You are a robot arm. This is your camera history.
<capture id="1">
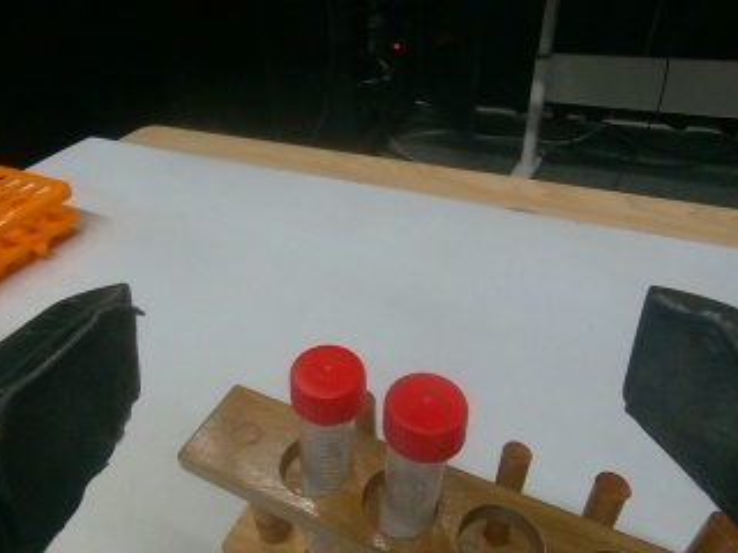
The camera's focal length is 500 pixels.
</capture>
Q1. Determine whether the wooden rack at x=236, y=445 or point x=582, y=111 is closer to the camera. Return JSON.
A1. {"estimate": "wooden rack at x=236, y=445"}

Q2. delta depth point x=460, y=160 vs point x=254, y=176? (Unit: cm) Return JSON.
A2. {"estimate_cm": 139.9}

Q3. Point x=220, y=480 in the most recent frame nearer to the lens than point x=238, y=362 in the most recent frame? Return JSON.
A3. {"estimate": true}

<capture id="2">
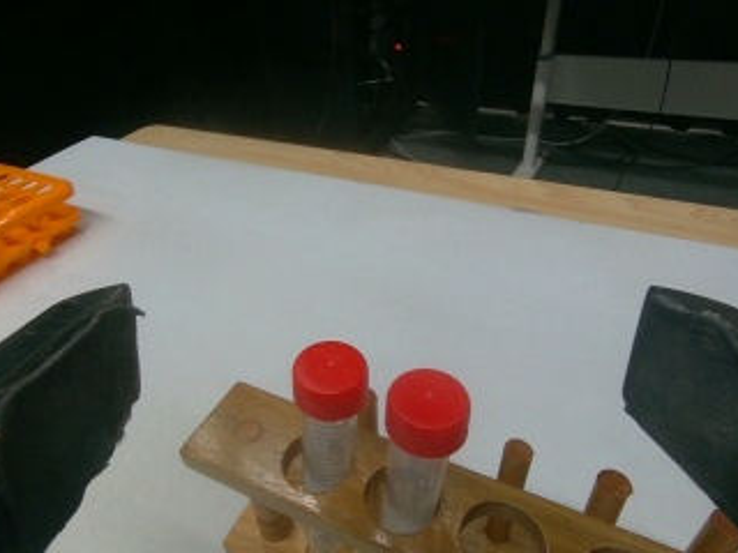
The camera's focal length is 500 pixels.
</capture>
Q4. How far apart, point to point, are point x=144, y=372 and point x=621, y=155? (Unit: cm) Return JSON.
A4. {"estimate_cm": 194.3}

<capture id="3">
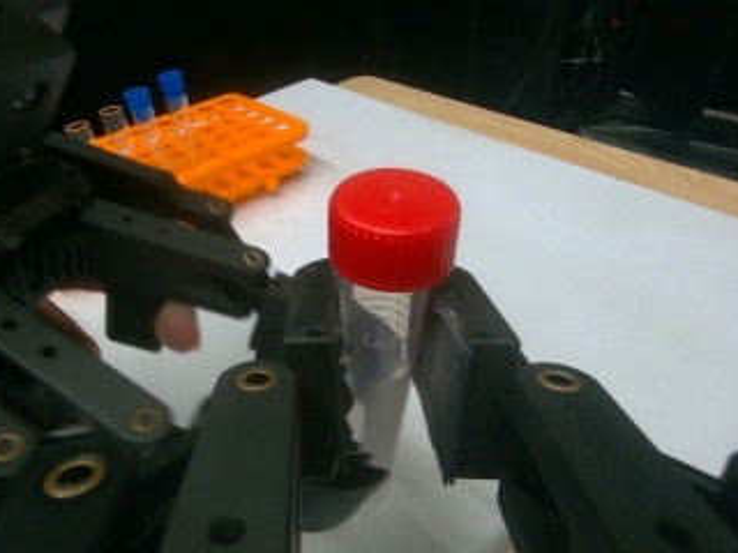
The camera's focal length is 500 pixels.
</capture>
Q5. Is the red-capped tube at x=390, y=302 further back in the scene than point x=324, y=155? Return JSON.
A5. {"estimate": false}

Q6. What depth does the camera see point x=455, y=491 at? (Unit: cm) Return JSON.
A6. {"estimate_cm": 23.1}

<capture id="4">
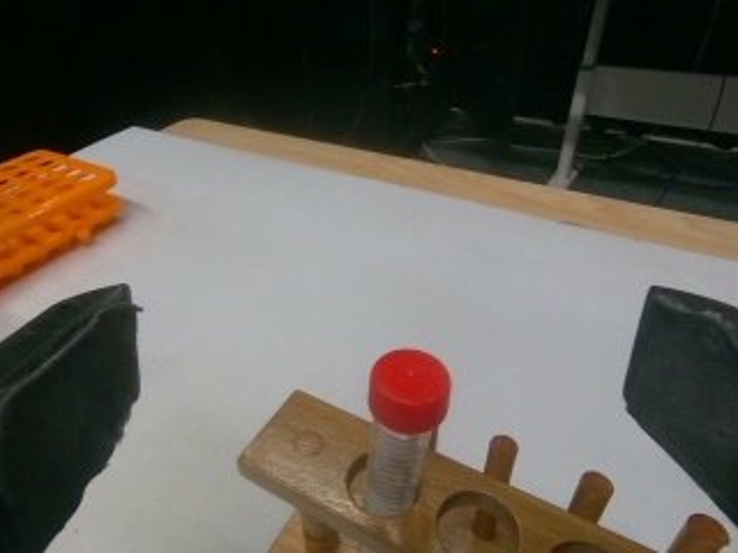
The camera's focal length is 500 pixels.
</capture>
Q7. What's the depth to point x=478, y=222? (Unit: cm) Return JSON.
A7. {"estimate_cm": 43.2}

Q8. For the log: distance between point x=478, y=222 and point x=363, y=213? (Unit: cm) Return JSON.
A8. {"estimate_cm": 9.9}

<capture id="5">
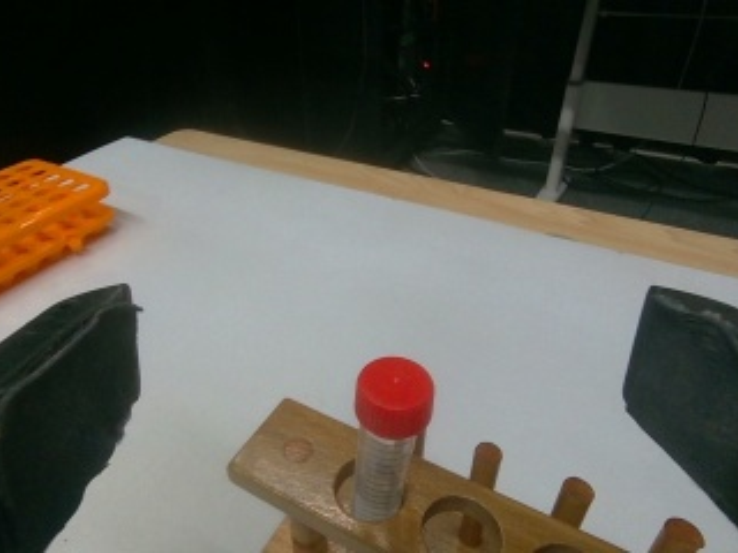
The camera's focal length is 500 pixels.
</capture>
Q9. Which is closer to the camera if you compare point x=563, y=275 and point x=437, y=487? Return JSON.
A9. {"estimate": "point x=437, y=487"}

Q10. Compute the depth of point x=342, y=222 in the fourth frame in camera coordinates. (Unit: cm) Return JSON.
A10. {"estimate_cm": 43.8}

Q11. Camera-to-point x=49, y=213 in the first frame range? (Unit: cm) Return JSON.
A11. {"estimate_cm": 42.8}

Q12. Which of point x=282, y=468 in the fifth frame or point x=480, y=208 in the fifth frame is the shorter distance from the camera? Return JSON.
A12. {"estimate": "point x=282, y=468 in the fifth frame"}

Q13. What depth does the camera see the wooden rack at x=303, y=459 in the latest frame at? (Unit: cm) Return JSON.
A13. {"estimate_cm": 16.6}

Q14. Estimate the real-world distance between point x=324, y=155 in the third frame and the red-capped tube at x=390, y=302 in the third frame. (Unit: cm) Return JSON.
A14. {"estimate_cm": 42.6}

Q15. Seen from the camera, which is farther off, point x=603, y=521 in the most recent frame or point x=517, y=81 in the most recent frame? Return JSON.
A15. {"estimate": "point x=517, y=81 in the most recent frame"}

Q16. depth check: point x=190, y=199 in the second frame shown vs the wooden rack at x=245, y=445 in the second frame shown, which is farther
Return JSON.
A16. {"estimate": "point x=190, y=199 in the second frame shown"}

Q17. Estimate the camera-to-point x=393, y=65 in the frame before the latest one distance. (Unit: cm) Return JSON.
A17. {"estimate_cm": 165.6}

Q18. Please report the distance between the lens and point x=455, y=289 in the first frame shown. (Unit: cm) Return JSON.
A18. {"estimate_cm": 36.1}

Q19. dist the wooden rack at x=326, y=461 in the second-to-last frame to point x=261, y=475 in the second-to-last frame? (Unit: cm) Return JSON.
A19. {"estimate_cm": 2.1}

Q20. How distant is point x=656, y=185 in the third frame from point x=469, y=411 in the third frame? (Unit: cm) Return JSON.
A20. {"estimate_cm": 47.0}

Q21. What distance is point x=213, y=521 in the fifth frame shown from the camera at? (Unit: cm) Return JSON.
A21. {"estimate_cm": 23.3}

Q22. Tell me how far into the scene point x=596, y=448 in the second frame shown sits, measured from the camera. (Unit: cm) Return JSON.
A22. {"estimate_cm": 26.0}

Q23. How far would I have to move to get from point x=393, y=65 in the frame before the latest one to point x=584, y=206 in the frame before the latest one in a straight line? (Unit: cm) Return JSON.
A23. {"estimate_cm": 133.2}

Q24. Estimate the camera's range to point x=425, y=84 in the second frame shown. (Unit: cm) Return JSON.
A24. {"estimate_cm": 210.3}

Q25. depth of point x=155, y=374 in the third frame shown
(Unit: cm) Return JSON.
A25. {"estimate_cm": 28.1}

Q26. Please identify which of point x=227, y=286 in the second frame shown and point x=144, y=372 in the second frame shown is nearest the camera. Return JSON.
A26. {"estimate": "point x=144, y=372 in the second frame shown"}

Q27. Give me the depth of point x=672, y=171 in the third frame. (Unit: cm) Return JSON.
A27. {"estimate_cm": 48.6}

